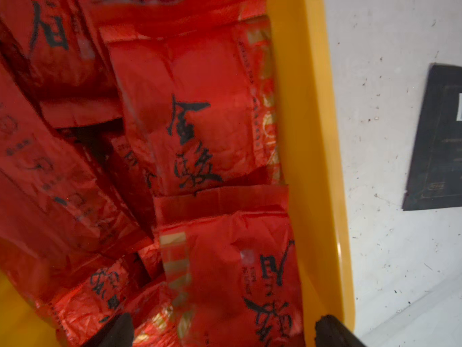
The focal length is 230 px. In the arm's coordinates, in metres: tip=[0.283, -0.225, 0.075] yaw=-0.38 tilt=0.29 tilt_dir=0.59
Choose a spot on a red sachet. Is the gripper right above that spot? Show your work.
Red sachet: pixel (229, 254)
Going straight down, the gripper lands at: (227, 327)
Error right in the picture: about 0.001 m
Error up in the picture: about 0.030 m
Picture right, in the arm's axes = (cos(yaw), sin(yaw)) = (cos(-0.38), sin(-0.38)) = (0.929, -0.371)
Picture up, in the arm's axes = (-sin(yaw), cos(yaw)) = (0.371, 0.929)
Move = error right * picture right + error up * picture up = 0.001 * (0.929, -0.371) + 0.030 * (0.371, 0.929) = (0.012, 0.027) m
New position = tip + move = (0.283, -0.225) + (0.012, 0.027) = (0.295, -0.198) m
Distance to move = sqrt(0.012^2 + 0.027^2) = 0.030 m
Lined up (within 0.02 m)? 0.030 >= 0.02, so no
